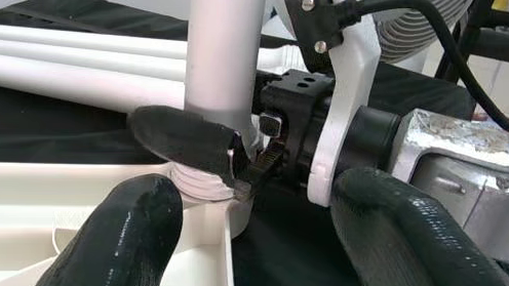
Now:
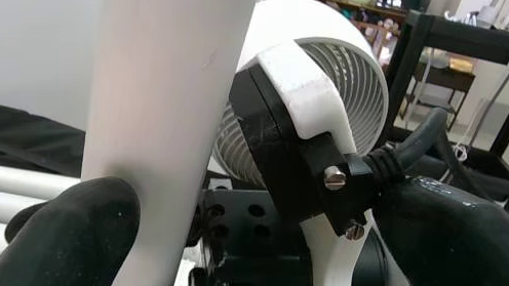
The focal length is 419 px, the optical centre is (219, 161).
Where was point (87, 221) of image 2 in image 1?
on the gripper
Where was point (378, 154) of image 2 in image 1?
on the gripper
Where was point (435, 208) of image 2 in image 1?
on the gripper
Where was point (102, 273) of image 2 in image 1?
on the gripper
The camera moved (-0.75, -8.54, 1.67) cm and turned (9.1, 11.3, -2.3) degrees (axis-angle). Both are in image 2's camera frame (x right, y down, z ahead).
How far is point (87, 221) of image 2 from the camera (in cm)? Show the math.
Match in image 1: it moves with the camera, so can't triangulate
Depth ≈ 7.3 cm
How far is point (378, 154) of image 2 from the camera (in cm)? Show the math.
Match in image 1: it moves with the camera, so can't triangulate
Depth ≈ 9.9 cm
